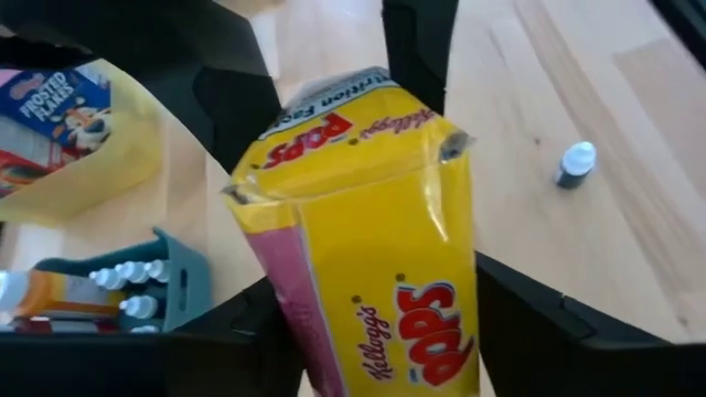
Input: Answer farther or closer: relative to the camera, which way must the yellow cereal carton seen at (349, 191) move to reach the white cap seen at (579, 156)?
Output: Farther
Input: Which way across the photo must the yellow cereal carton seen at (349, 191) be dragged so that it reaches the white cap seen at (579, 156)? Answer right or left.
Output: Right
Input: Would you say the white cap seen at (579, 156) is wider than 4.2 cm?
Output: No
